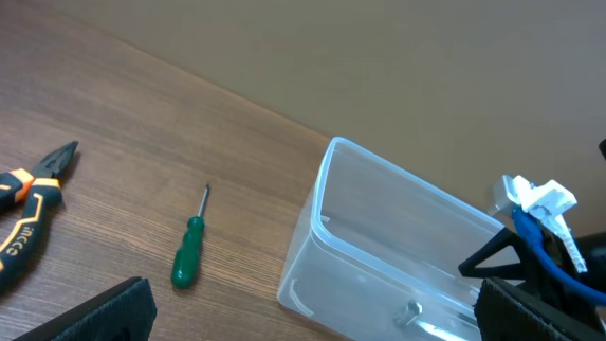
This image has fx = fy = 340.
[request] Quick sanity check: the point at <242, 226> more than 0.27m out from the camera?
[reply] Yes.
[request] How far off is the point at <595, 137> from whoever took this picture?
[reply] 0.607m.
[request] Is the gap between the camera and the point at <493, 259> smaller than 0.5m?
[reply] Yes.
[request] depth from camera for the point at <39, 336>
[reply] 0.064m.
